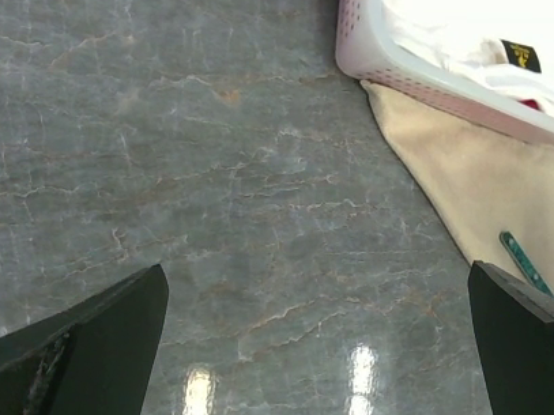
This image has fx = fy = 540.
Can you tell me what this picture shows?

A gripper's two dark fingers reach over a grey marble-patterned surface, with a pale pink basket holding white fabric, a beige cloth and a slim teal object on the right.

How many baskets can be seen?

One basket.

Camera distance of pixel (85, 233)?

356 millimeters

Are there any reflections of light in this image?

Yes, bright glare spots reflect off the shiny surface near the bottom.

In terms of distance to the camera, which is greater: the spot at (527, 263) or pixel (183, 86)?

the spot at (527, 263)

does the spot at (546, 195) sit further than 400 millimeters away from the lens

yes

